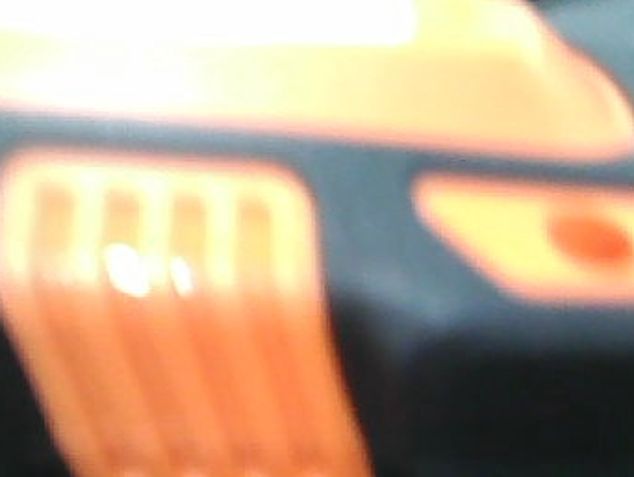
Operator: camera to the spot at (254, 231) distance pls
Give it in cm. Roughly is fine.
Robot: That's 5cm.
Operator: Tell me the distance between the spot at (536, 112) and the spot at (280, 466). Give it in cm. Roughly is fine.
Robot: 3cm or so.
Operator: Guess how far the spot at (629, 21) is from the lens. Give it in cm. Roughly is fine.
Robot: 56cm from the camera.
